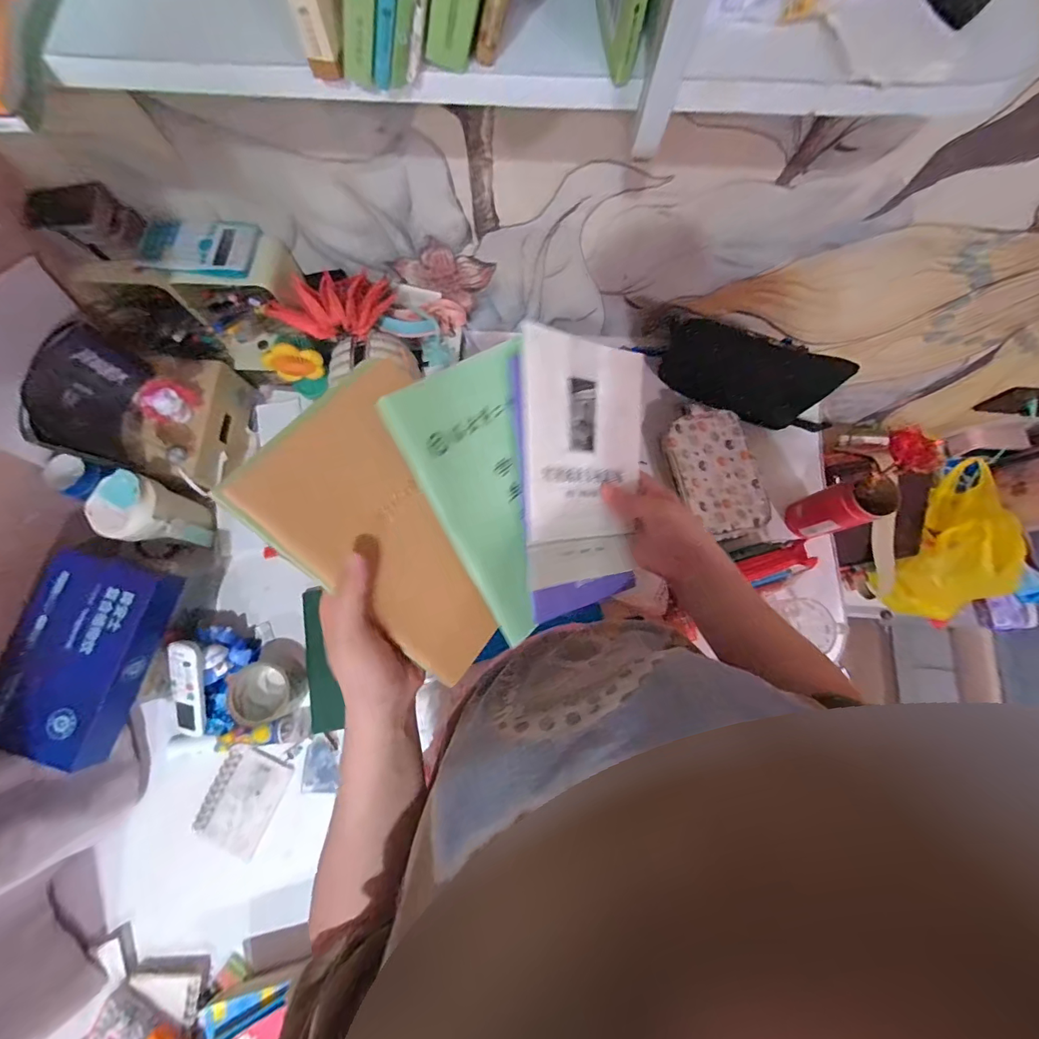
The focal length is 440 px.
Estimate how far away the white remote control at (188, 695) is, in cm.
62.5
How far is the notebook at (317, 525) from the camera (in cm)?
32.6
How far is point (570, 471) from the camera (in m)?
0.383
